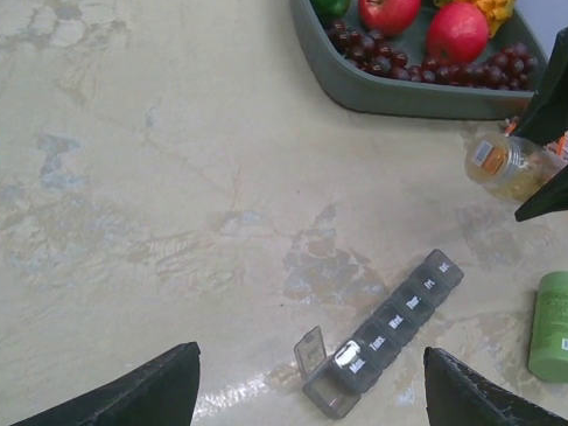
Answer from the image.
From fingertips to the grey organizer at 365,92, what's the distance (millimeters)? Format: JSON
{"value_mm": 411}
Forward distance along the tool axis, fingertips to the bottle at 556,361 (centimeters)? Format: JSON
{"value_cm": 14.2}
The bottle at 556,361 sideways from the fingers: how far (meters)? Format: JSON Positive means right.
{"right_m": 0.216}
